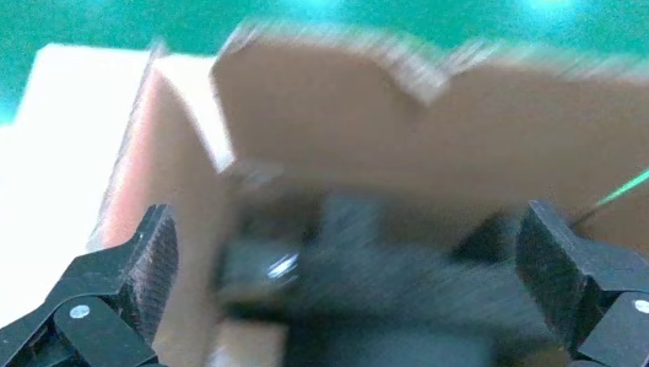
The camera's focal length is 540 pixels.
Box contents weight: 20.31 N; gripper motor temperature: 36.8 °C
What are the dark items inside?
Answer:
An open brown box
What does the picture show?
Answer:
A blurry close view into an open brown box holding dark items, with two black gripper fingers at the lower edges and a green surface behind.
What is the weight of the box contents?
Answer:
The box contents weigh 20.31 N.
What is the range offset of point (495,320) behind the carton at pixel (476,123)? No need to be exact. Say it as you would aloud.
Answer:
Six centimetres.
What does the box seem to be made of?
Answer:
It seems to be made of cardboard.
